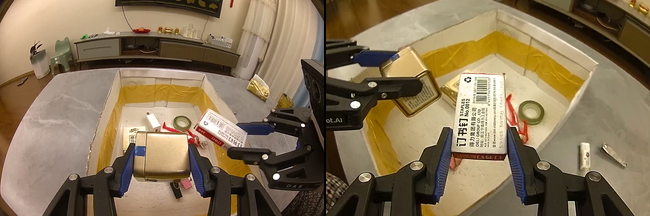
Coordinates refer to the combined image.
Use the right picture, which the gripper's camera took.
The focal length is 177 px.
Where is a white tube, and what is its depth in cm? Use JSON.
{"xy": [585, 154], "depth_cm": 23.7}
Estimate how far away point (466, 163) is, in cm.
24.9
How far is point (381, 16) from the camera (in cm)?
181.0
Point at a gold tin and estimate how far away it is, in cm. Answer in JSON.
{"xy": [409, 65], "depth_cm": 16.2}
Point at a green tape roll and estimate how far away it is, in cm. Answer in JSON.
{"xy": [531, 112], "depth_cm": 30.7}
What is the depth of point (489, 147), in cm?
10.9
